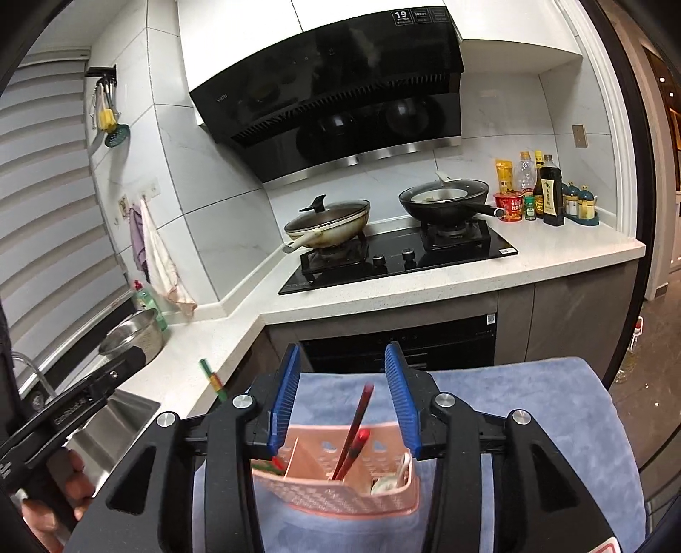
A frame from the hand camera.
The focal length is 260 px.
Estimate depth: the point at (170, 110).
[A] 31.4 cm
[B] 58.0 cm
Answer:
B
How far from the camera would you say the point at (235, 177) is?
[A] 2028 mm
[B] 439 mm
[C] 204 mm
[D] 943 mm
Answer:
D
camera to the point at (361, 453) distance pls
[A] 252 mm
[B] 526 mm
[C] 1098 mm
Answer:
A
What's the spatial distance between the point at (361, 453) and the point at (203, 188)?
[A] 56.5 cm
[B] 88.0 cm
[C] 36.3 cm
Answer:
B
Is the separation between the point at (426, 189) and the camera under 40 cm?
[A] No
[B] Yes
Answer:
A
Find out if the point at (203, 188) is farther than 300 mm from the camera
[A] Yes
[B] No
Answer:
A
